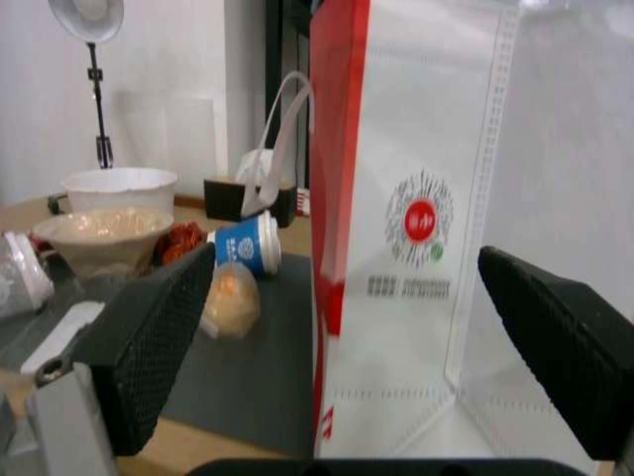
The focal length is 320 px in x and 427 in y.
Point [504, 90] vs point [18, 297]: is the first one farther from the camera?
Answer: no
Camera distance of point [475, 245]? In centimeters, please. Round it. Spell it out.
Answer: nineteen centimetres
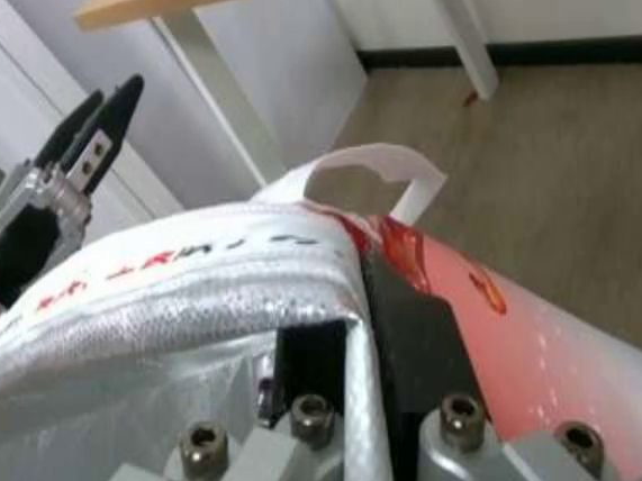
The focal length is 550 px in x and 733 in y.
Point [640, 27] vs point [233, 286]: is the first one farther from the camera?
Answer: yes
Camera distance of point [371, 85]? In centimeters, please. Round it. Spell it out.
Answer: one hundred sixty centimetres
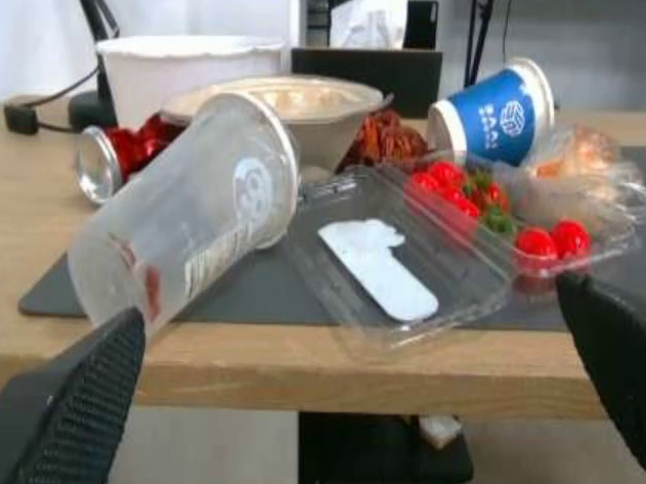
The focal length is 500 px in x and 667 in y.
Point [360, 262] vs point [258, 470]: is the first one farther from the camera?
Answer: no
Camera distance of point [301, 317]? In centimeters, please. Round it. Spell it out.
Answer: twenty-nine centimetres
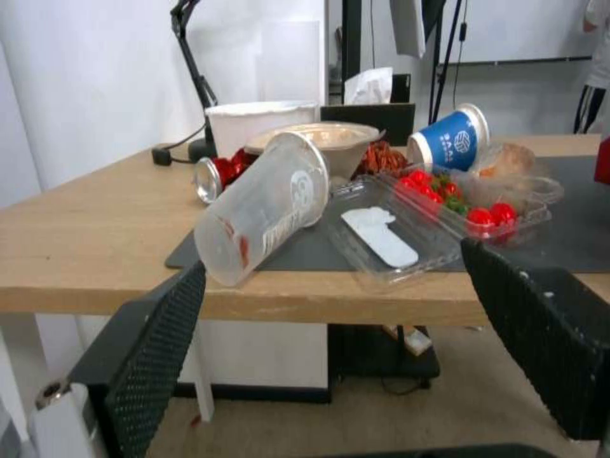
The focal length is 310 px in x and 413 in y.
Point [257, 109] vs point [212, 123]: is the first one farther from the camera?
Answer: yes
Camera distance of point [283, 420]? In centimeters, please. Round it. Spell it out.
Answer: one hundred six centimetres
